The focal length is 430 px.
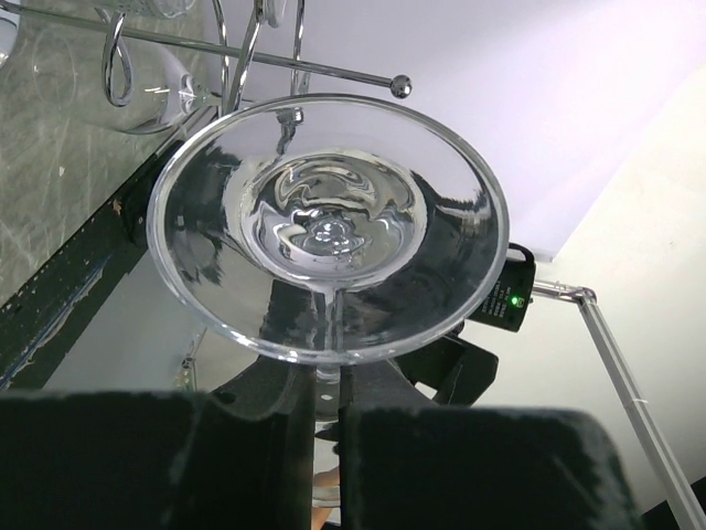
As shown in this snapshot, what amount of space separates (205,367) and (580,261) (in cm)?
96.3

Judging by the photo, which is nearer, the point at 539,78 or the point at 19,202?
the point at 19,202

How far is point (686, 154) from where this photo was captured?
2.879ft

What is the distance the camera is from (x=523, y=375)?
1387 millimetres

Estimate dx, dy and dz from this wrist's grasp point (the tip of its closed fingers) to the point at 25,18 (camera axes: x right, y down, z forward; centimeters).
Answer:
(-26.0, -22.1, 20.1)

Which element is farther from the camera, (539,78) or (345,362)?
(539,78)

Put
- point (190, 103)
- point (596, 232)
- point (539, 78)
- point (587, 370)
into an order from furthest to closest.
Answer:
point (587, 370)
point (596, 232)
point (539, 78)
point (190, 103)

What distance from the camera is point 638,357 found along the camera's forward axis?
4.306ft

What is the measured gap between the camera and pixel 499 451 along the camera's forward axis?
0.03 metres

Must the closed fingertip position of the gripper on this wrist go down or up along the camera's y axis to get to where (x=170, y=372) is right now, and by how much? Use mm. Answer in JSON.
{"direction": "down", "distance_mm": 198}

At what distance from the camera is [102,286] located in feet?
1.77

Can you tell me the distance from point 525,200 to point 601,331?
1.090 feet

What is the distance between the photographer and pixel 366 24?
73.8cm

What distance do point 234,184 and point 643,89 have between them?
3.094 feet

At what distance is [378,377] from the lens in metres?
0.09

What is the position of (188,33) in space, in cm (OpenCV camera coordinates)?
(-25.2, -36.1, 66.0)

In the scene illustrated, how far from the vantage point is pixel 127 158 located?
55.3cm

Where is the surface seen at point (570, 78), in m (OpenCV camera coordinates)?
(0.405, -0.348, 0.789)

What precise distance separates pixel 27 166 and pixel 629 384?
0.99m

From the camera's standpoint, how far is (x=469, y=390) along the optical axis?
23.6cm

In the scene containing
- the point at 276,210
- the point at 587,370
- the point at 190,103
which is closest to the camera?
the point at 276,210

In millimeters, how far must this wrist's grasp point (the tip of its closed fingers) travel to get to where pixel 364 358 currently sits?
53

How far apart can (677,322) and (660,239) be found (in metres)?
0.34

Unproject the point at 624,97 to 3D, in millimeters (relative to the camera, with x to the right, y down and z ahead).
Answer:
(516, -321, 806)

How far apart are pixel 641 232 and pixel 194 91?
1.06 meters

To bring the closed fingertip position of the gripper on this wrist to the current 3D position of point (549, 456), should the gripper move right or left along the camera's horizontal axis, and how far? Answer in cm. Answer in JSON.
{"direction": "right", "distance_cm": 2.0}
